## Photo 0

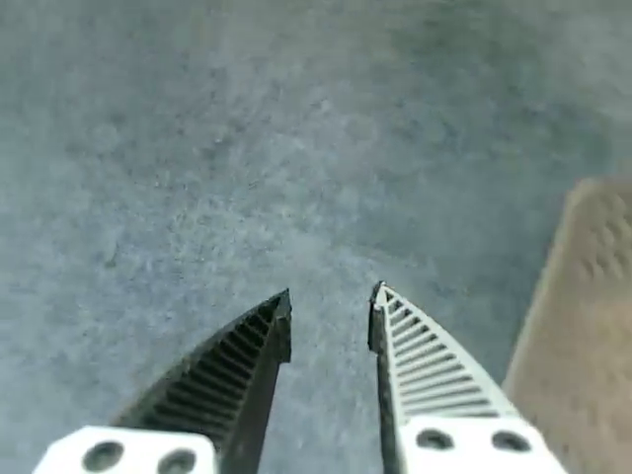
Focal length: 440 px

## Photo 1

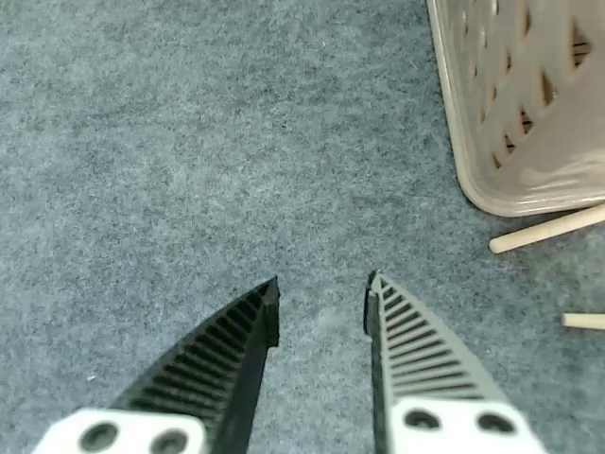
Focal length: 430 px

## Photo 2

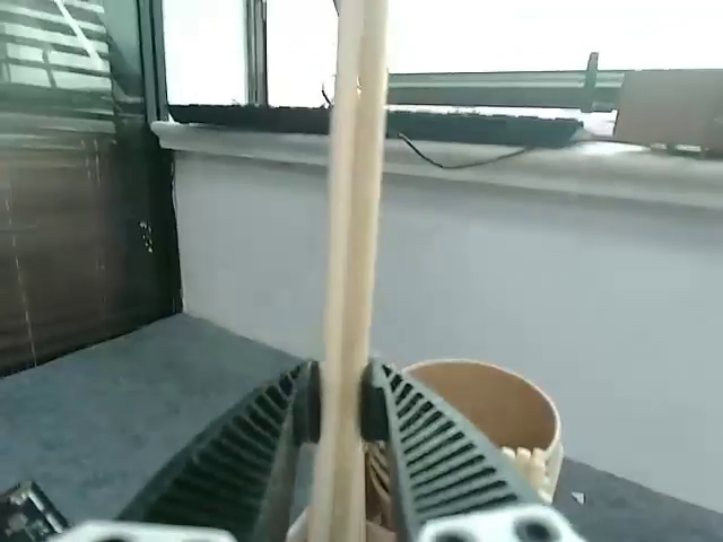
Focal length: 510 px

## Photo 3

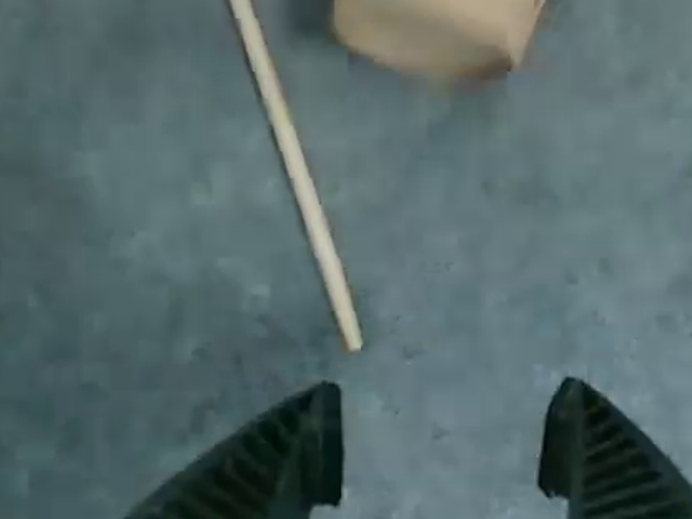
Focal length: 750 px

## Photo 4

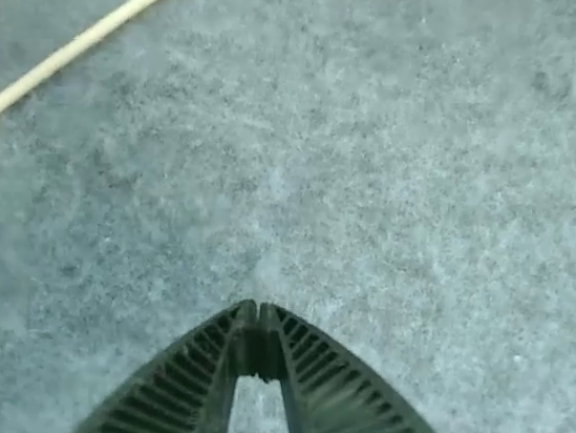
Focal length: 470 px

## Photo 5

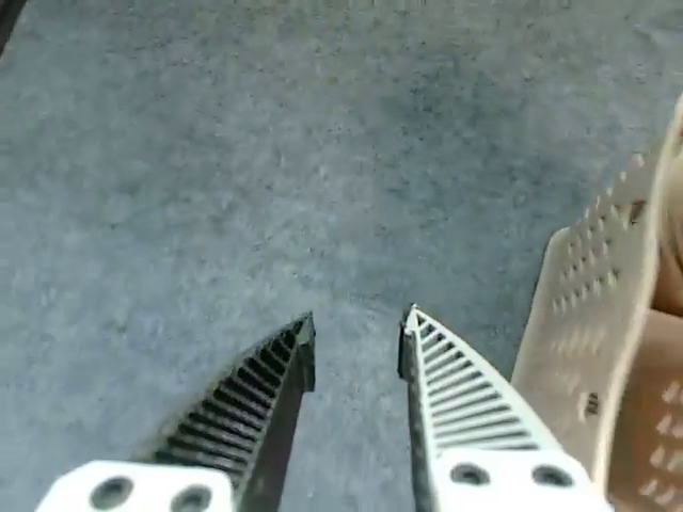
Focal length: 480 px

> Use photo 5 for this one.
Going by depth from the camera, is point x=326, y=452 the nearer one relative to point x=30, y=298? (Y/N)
Y
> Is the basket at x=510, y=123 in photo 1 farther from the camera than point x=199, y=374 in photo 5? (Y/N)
N
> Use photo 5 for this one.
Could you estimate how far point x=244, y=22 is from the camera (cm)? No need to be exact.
37
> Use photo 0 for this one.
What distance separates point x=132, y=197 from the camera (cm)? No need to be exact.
29
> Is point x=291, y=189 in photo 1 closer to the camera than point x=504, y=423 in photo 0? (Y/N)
N
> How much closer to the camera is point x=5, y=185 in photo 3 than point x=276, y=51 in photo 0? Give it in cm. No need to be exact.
4
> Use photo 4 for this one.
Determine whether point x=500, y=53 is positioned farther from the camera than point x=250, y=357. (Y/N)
Y
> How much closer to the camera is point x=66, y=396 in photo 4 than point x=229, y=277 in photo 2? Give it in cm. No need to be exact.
52
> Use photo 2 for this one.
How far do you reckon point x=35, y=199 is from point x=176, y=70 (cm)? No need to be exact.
24
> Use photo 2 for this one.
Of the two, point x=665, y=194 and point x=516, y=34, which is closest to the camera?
point x=665, y=194
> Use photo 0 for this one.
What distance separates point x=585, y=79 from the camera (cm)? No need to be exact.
26
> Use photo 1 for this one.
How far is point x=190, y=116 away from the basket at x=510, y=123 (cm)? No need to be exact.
14
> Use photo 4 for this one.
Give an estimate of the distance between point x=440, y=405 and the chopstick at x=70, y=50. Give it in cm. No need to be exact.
20
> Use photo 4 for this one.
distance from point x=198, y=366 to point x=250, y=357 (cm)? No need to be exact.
2
